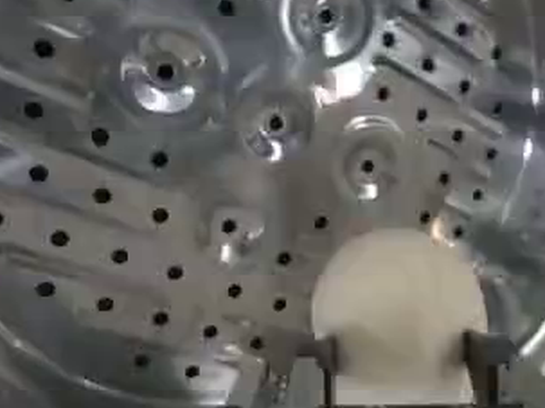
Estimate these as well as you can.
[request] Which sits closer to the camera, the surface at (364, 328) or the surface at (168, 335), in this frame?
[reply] the surface at (364, 328)
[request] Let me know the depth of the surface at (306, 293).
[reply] 11.5 inches
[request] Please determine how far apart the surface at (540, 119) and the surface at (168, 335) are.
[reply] 8.4 inches
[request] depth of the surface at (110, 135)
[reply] 10.0 inches
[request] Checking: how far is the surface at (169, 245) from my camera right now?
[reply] 10.7 inches
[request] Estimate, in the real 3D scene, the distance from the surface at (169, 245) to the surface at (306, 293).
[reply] 2.8 inches
